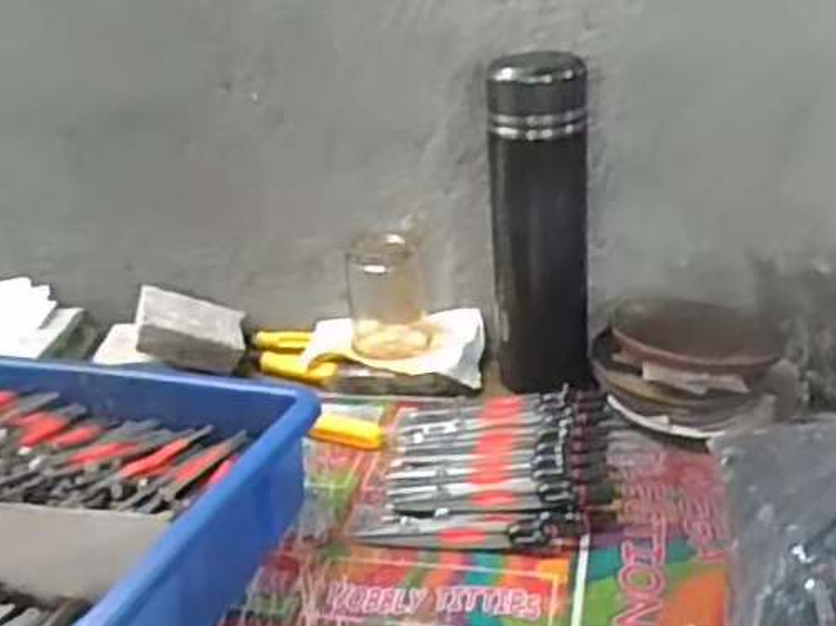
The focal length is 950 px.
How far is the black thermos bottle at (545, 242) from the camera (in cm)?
63.5
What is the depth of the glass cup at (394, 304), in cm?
70.5
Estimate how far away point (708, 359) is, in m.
0.621
